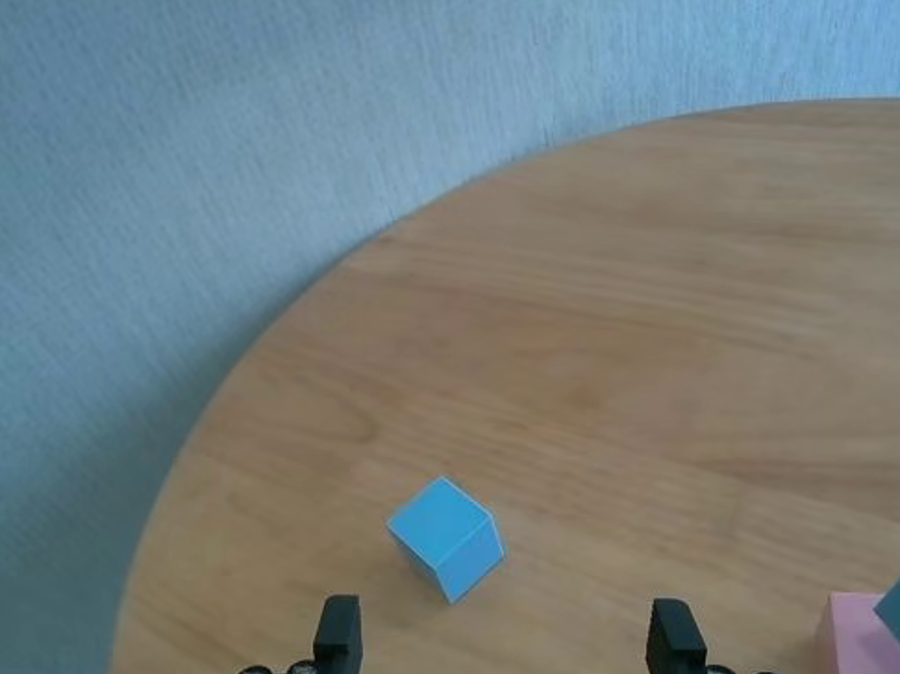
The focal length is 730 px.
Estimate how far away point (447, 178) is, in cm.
47.9
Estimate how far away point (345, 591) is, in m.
0.303
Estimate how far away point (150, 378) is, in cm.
45.0
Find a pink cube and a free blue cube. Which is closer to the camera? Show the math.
Pink cube: pixel (871, 661), depth ≈ 21.2 cm
Free blue cube: pixel (445, 536), depth ≈ 27.3 cm
Compare the depths: 21.2 < 27.3
Closer to the camera: pink cube
